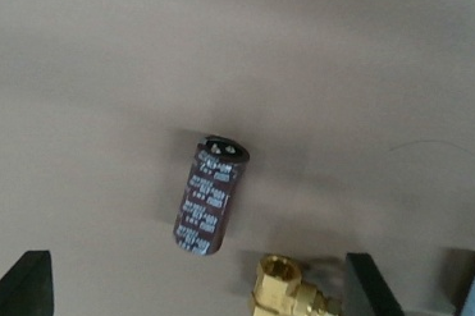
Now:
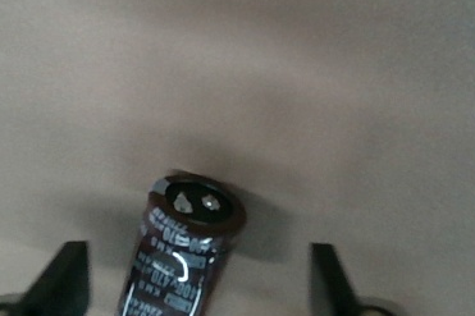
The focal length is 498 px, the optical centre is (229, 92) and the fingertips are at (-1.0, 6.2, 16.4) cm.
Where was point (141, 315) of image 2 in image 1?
[194, 211]
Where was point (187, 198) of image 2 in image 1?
[218, 147]
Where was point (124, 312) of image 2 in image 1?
[183, 211]
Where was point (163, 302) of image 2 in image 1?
[206, 202]
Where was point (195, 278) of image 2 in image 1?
[224, 187]
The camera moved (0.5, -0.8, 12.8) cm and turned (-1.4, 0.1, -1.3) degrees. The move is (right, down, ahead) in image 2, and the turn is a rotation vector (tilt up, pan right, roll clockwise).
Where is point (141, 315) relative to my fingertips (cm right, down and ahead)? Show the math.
Match in image 1: (194, 211)
Lens distortion: small
Without the rotation = (194, 211) rotated by (1.4, -0.1, 1.3) degrees = (191, 197)
Parallax in y = 197 - 315 = -118 px
Pixels from centre = 197 - 92 = 105 px
Depth = (focal length * move down - pixels from centre * move ahead) / parallax = (498 * (-0.8) - 105 * 12.8) / (-118) = (-398.4 - 1344) / (-118) = -1742.4 / (-118) = 14.8 cm
Right of the camera = (x - centre x) * depth / focal length = (141 - 229) * 14.8 / 498 = -2.6 cm
Down from the camera = (y - centre y) * depth / focal length = (315 - 92) * 14.8 / 498 = 6.6 cm
From the fingertips = (right, down, depth) - fingertips = (-2.6, 6.6, 14.8) - (-1.0, 6.2, 16.4) = (-1.6, 0.4, -1.6) cm
If I closed now, would that point be between the fingertips? yes
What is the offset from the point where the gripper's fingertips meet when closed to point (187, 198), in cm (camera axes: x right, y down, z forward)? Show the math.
Match in image 1: (218, 147)
Lens distortion: small
Without the rotation = (218, 147) rotated by (1.4, -0.1, 1.3) degrees = (216, 134)
Parallax in y = 134 - 198 = -64 px
Pixels from centre = 134 - 92 = 42 px
Depth = (focal length * move down - pixels from centre * move ahead) / parallax = (498 * (-0.8) - 42 * 12.8) / (-64) = (-398.4 - 537.6) / (-64) = -936 / (-64) = 14.6 cm
Right of the camera = (x - centre x) * depth / focal length = (187 - 229) * 14.6 / 498 = -1.2 cm
Down from the camera = (y - centre y) * depth / focal length = (198 - 92) * 14.6 / 498 = 3.1 cm
From the fingertips = (right, down, depth) - fingertips = (-1.2, 3.1, 14.6) - (-1.0, 6.2, 16.4) = (-0.2, -3.1, -1.8) cm
If I closed now, would that point be between the fingertips? no
